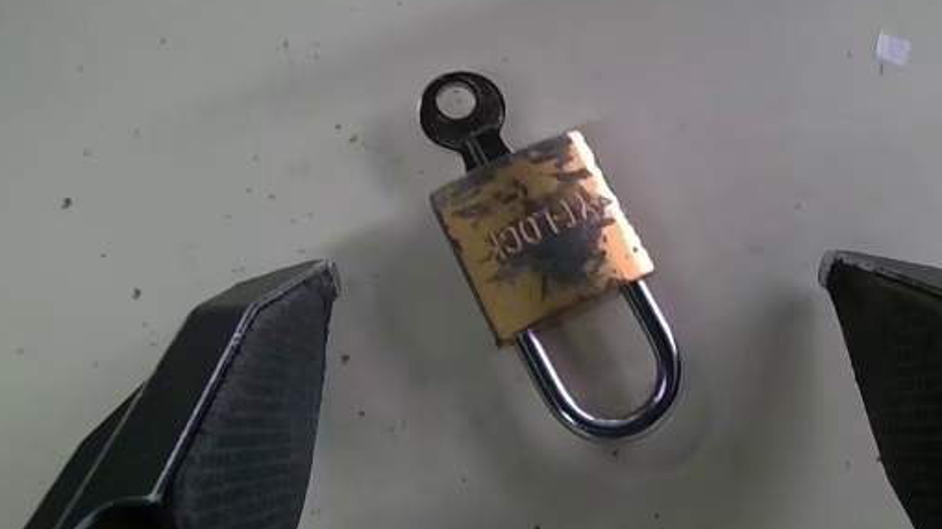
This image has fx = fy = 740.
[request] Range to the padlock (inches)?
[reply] 3.9 inches.
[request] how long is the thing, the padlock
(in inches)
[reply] 2.4 inches.
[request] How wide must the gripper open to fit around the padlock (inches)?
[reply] 0.9 inches.
